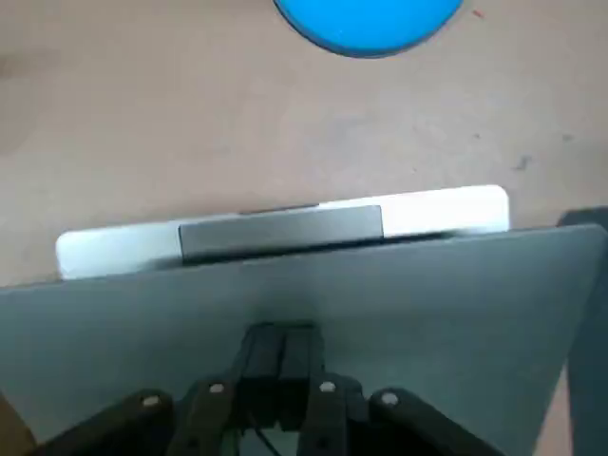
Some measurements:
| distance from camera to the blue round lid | 23 cm |
